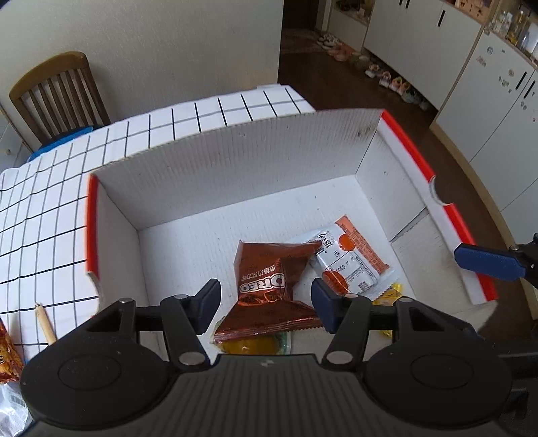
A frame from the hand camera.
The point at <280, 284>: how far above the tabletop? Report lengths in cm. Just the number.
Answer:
6.0
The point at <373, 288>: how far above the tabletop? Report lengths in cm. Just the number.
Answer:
2.3
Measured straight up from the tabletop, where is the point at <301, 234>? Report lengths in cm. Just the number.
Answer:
0.0
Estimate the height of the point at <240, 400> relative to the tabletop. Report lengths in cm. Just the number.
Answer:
17.9
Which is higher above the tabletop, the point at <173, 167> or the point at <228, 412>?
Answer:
point at <228, 412>
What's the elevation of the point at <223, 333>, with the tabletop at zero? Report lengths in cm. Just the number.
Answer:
3.4
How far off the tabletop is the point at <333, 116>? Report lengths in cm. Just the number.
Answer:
9.7
